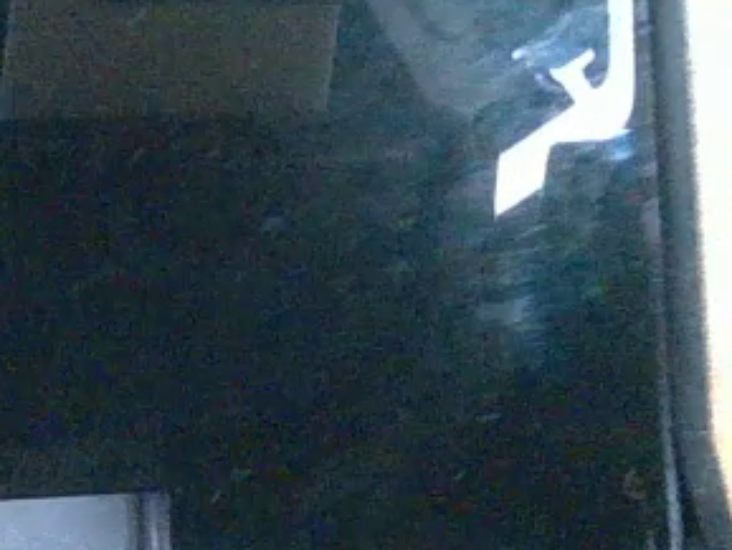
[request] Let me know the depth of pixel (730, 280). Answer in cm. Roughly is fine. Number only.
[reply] 8
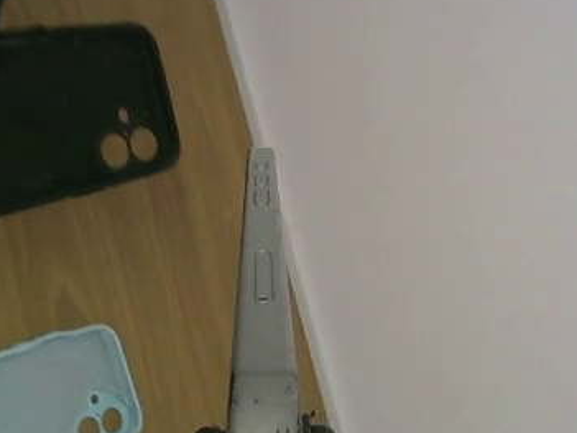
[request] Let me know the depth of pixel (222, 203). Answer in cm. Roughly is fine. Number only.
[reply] 53
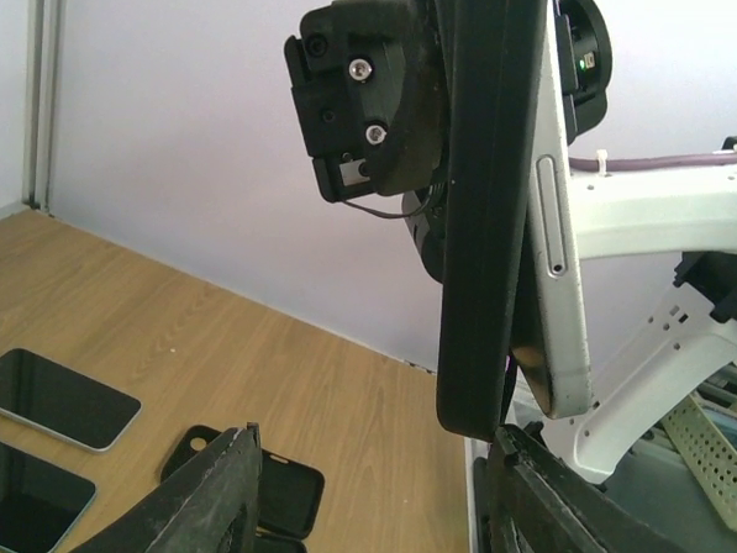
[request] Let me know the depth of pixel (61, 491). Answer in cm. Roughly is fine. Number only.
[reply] 40
